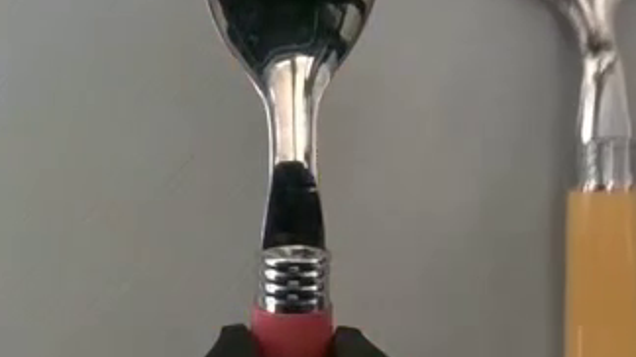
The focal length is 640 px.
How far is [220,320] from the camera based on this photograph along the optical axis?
0.456 ft

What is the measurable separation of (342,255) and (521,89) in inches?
2.04

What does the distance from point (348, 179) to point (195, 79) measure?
1.57 inches

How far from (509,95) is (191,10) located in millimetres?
71

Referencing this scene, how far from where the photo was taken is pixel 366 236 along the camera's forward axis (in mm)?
142

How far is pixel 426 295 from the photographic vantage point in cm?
14.2

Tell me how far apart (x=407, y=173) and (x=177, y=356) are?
2.56 inches

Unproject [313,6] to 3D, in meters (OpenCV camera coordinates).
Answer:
(-0.001, -0.027, 0.104)

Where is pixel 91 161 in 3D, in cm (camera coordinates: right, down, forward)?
(-5.1, -0.4, 13.8)

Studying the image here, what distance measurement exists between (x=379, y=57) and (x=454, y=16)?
0.018 m

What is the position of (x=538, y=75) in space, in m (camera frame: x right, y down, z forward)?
(0.046, -0.021, 0.145)

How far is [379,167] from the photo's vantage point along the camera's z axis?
0.142 metres

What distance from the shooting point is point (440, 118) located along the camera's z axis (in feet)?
0.470

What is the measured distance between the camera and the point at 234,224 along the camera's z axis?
0.140m

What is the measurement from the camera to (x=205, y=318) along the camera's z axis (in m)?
0.139

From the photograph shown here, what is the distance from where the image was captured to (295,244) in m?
0.101

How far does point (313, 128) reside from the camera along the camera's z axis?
0.108m

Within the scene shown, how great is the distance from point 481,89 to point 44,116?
0.096 metres
